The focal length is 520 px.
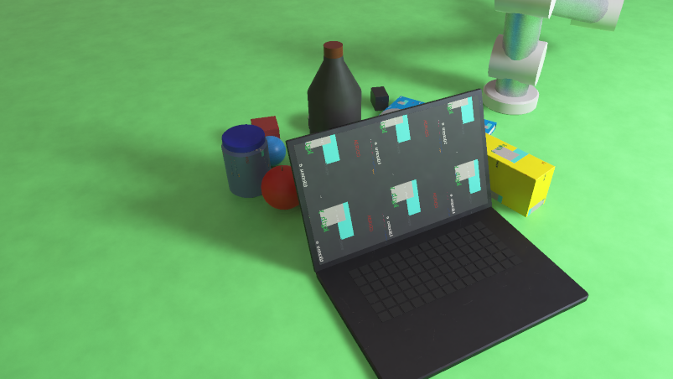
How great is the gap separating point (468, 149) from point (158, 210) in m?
0.578

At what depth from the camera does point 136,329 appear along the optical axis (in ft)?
2.496

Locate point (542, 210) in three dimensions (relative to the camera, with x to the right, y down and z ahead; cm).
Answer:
(38.3, 4.0, 94.5)

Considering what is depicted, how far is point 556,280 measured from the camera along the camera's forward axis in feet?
2.616

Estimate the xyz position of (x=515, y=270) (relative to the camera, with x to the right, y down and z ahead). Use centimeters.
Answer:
(28.7, 12.9, 81.6)

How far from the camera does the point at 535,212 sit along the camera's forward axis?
3.091ft

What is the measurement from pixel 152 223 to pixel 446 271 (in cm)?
52.8

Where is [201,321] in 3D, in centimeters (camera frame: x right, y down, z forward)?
(-20.0, 19.6, 76.9)

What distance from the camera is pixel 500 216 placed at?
3.010 ft

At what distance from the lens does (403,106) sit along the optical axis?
1.230 m

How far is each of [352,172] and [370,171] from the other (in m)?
0.031

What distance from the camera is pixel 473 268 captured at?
32.28 inches

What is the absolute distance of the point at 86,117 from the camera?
4.095 ft

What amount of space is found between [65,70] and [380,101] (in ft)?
2.939

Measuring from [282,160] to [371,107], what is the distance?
0.969 feet

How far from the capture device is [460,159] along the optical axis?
2.913 feet

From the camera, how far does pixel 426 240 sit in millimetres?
875

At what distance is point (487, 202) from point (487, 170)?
6.0 cm
